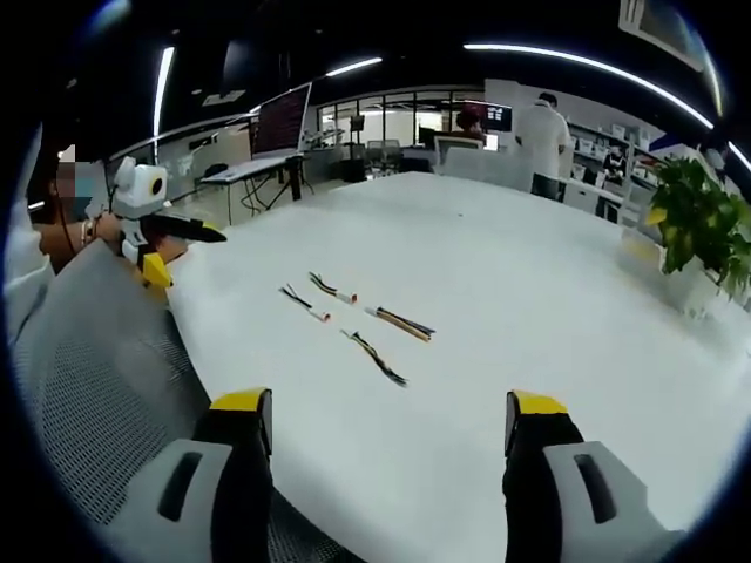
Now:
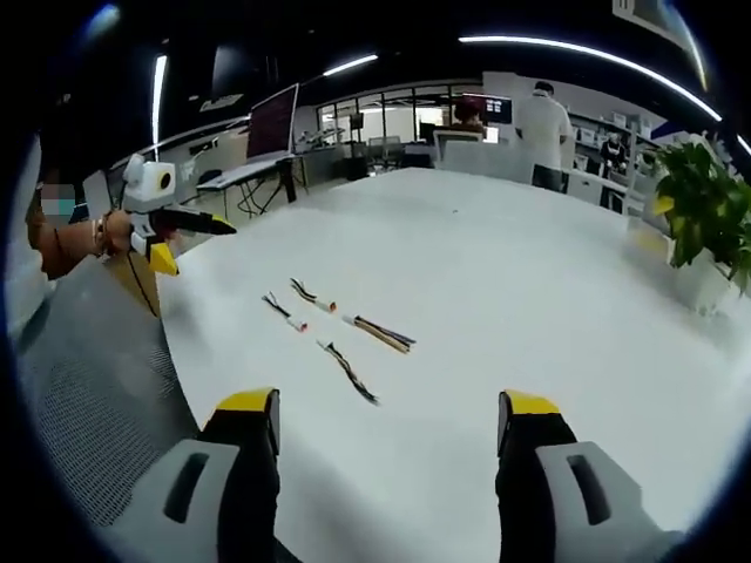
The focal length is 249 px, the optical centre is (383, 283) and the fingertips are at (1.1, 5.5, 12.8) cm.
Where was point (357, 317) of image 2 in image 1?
[379, 308]
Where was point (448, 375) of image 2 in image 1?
[468, 361]
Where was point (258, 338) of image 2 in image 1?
[279, 328]
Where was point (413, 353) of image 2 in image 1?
[434, 341]
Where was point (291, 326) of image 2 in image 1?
[313, 317]
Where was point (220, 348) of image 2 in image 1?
[238, 339]
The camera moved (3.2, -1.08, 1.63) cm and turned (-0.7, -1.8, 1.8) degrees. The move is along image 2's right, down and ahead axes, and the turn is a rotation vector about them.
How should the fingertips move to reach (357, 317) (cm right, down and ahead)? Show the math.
Same point in image 1: (379, 308)
Lens distortion: small
Without the rotation = (379, 308) rotated by (0.7, 1.8, -1.8) degrees = (388, 305)
Parallax in x = 388 − 357 = 31 px
Pixels from centre = 388 − 383 = 5 px
Depth = (focal length × move right − pixels from centre × move ahead) ÷ parallax = (249 × 3.2 − 5 × 1.63) ÷ 31 = (796.8 − 8.15) ÷ 31 = 788.65 ÷ 31 = 25.4 cm
Right of the camera = (x − centre x) × depth ÷ focal length = (357 − 383) × 25.4 ÷ 249 = -2.7 cm
Down from the camera = (y − centre y) × depth ÷ focal length = (317 − 283) × 25.4 ÷ 249 = 3.5 cm
Offset = (right, down, depth) − fingertips = (-2.7, 3.5, 25.4) − (1.1, 5.5, 12.8) = (-3.8, -2.0, 12.6) cm
Between the fingers? no
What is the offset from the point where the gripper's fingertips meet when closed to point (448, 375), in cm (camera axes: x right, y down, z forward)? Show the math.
Same point in image 1: (468, 361)
Lens distortion: too large to triangulate
Depth ≈ 19.5 cm
Right of the camera ≈ 5.5 cm
Down from the camera ≈ 7.8 cm
Offset = (right, down, depth) − fingertips = (5.5, 7.8, 19.5) − (1.1, 5.5, 12.8) = (4.4, 2.3, 6.7) cm
Between the fingers? no
